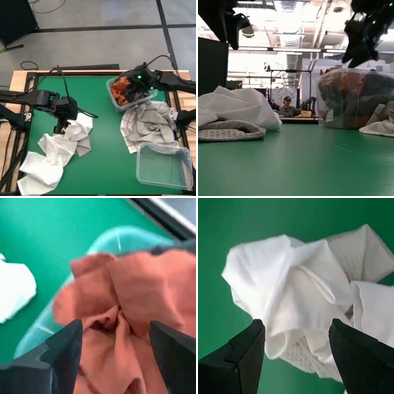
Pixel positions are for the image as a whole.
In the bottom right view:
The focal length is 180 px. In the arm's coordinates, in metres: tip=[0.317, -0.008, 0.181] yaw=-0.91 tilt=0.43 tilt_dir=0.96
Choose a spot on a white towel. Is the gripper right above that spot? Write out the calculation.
White towel: at (295, 296)
Where the gripper would land: (300, 319)
Offset right in the image ≈ -0.005 m
Offset up in the image ≈ 0.026 m
Image right, in the arm's axes = (cos(yaw), sin(yaw)) = (cos(-0.91), sin(-0.91)) = (0.614, -0.790)
Image up, in the arm's axes = (-sin(yaw), cos(yaw)) = (0.790, 0.614)
Move = offset right × image right + offset up × image up = -0.005 × (0.614, -0.790) + 0.026 × (0.790, 0.614) = (0.017, 0.020) m
Target = tip + move = (0.317, -0.008) + (0.017, 0.020) = (0.334, 0.012) m
Length of the move = √(0.017² + 0.020²) = 0.026 m
Lined up (within 0.02 m)? 0.026 ≥ 0.02, so no
